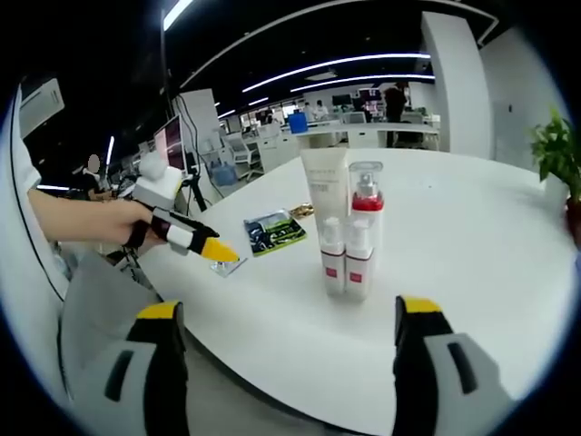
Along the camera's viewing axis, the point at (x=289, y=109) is 189.9 inches out.
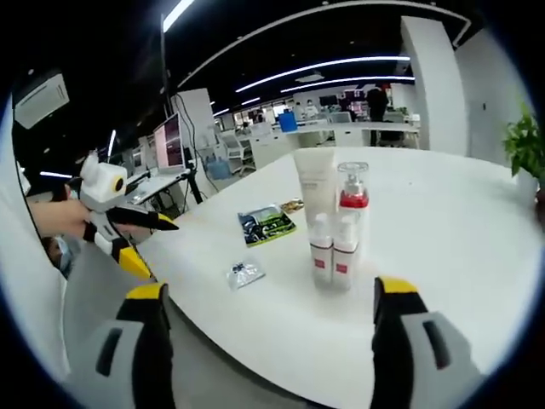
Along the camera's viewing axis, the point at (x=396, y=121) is 95.6 inches out.
